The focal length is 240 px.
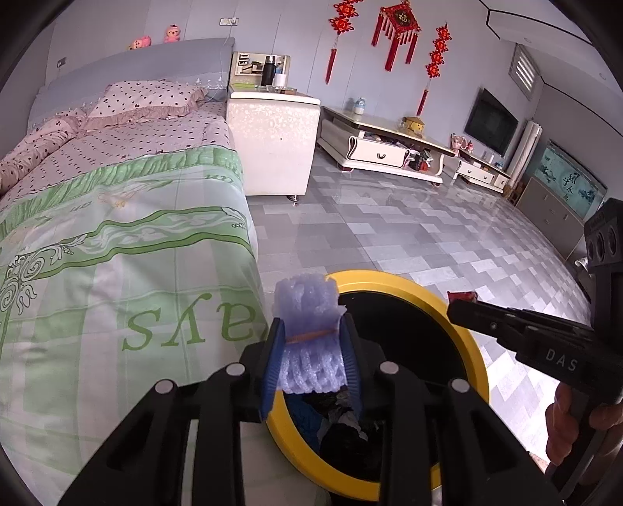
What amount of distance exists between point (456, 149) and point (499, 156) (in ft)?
4.924

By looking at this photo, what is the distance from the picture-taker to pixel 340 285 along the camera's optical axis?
288 millimetres

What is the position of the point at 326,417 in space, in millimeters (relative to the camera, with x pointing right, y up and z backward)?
(26, -262, -351)

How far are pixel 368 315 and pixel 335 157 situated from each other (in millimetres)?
1890

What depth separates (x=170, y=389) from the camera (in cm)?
6.3

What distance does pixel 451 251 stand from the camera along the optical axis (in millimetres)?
1373

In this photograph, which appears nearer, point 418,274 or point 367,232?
point 418,274

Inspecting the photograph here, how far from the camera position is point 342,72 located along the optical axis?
1.750m

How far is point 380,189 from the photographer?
1.795 metres

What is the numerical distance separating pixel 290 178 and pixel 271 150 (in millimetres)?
211

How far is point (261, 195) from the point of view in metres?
1.362

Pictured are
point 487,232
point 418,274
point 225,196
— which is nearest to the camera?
point 225,196

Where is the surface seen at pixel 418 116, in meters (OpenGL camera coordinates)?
(1.311, 1.817, -2.298)

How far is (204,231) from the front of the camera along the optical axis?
0.327m

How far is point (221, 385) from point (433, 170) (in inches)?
109.67

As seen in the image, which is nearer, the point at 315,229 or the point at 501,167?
the point at 315,229

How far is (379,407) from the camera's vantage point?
65mm

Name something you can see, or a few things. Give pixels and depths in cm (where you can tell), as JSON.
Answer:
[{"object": "white nightstand", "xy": [273, 140], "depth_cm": 105.2}, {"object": "lilac foam fruit net", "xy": [308, 311]}, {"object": "wrapper", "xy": [461, 296]}]
